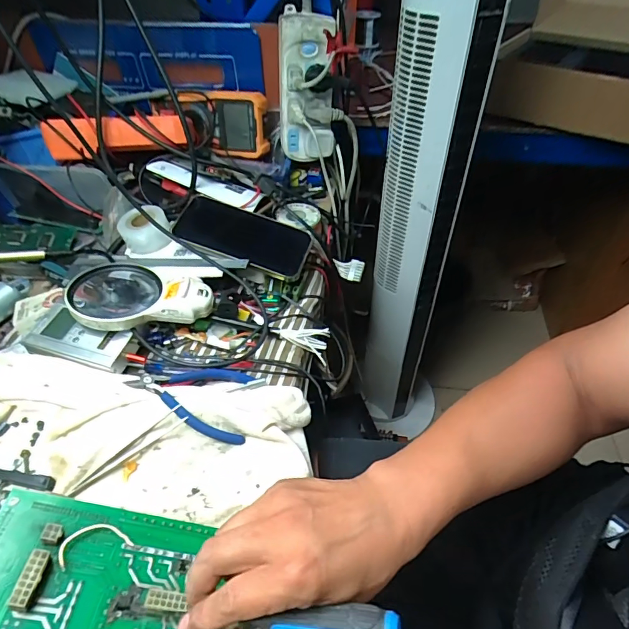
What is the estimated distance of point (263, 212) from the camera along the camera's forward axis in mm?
600

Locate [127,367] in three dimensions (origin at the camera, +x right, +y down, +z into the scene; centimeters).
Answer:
(-19.5, 5.6, 45.1)

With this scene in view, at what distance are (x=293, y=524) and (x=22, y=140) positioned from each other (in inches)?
23.72

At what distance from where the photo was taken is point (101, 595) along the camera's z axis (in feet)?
0.875

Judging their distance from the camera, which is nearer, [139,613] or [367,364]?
[139,613]

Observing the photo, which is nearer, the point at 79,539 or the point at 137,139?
the point at 79,539

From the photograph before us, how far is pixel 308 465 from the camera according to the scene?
384 mm

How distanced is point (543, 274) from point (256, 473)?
4.261ft

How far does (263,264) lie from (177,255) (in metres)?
0.109

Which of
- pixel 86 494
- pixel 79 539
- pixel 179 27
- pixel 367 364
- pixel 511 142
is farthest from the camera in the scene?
pixel 367 364

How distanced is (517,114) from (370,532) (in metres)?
0.824

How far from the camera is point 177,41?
1.889ft

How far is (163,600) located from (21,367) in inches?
10.93

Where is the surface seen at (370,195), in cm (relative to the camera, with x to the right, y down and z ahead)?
(12.7, -26.7, 99.1)

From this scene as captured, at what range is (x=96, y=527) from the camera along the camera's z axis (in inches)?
11.36

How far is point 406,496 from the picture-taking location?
27.8 centimetres

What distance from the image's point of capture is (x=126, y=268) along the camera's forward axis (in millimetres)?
490

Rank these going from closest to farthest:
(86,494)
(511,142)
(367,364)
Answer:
(86,494) → (511,142) → (367,364)

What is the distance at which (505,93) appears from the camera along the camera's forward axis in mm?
792

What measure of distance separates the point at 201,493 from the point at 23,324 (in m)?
0.288

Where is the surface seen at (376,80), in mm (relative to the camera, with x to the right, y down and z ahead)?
(120, -445, 854)

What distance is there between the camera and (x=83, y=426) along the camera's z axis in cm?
37.5

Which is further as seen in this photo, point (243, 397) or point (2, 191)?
point (2, 191)
